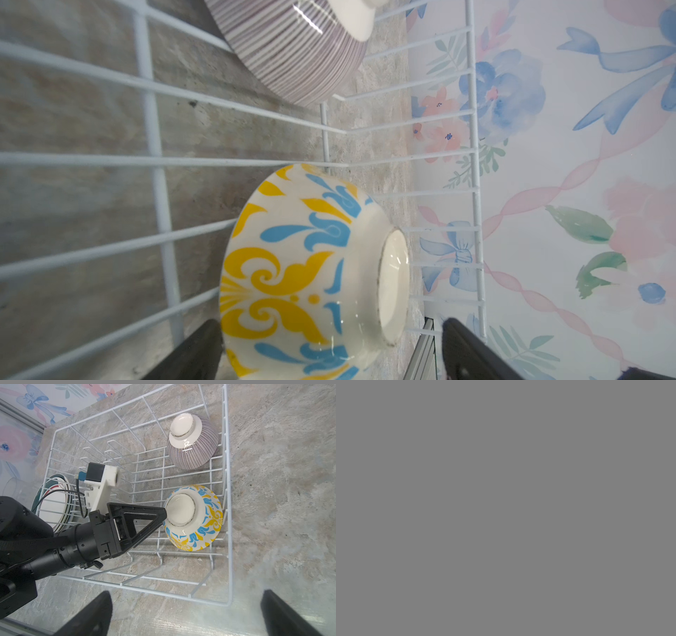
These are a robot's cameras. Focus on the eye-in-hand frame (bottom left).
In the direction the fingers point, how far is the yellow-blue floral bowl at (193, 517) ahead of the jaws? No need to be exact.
15 cm.

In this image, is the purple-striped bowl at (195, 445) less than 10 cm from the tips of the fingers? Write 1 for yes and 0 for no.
0

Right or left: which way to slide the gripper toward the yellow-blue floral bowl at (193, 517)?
Right.

